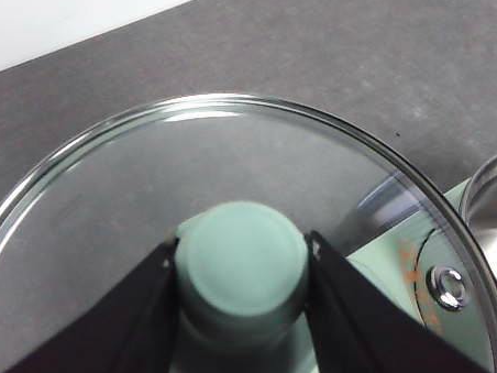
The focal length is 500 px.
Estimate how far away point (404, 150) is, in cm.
50.2
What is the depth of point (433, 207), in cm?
16.4
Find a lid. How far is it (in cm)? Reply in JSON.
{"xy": [116, 190], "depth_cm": 16.6}
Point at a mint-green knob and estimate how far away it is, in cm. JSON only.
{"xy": [240, 253], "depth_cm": 10.8}
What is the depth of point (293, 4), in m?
0.63
